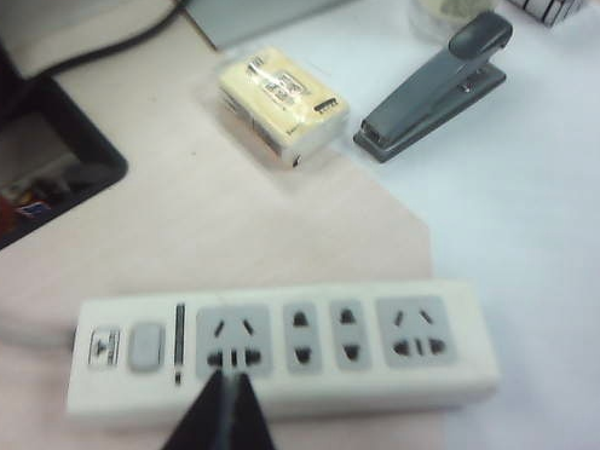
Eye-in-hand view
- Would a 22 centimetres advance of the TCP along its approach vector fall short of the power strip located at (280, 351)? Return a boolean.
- false
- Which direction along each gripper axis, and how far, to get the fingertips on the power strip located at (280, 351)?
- right: 0.6 centimetres, down: 12.1 centimetres and forward: 11.6 centimetres
